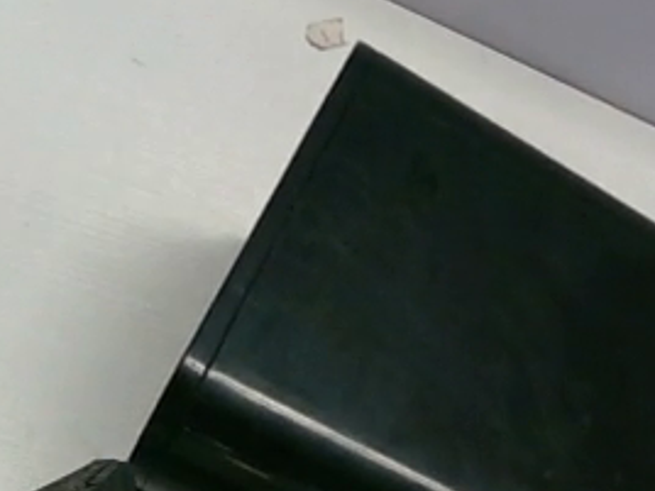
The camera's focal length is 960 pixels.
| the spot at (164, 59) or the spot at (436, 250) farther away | the spot at (164, 59) |
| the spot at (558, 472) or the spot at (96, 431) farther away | the spot at (96, 431) |
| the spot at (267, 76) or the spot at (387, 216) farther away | the spot at (267, 76) |
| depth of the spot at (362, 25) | 64 cm |
